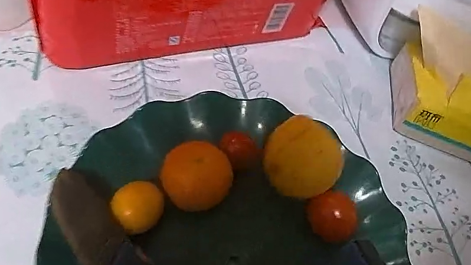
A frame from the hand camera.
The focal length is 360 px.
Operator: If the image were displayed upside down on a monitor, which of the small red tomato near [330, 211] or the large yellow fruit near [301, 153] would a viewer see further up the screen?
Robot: the small red tomato
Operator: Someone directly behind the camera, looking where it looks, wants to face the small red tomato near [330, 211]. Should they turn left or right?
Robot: right
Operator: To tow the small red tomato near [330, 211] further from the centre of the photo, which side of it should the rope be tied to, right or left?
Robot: right
